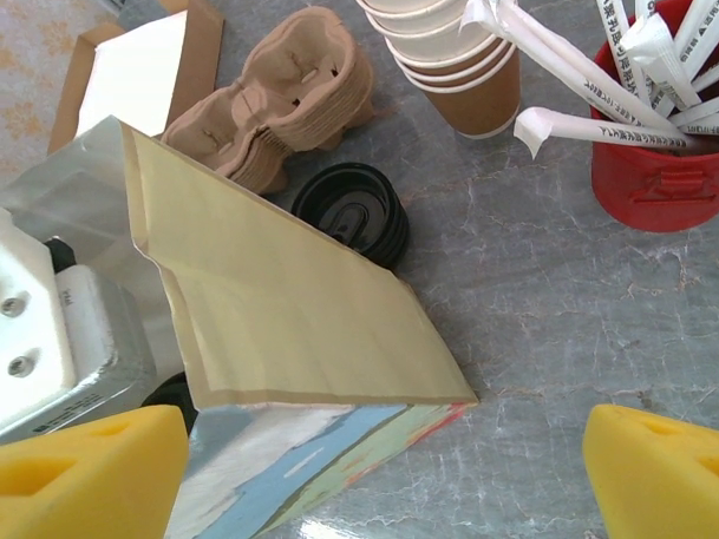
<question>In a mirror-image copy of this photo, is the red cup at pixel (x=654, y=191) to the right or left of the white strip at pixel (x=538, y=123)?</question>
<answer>Left</answer>
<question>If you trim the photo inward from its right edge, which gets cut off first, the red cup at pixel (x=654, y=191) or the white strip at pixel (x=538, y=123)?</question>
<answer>The red cup</answer>
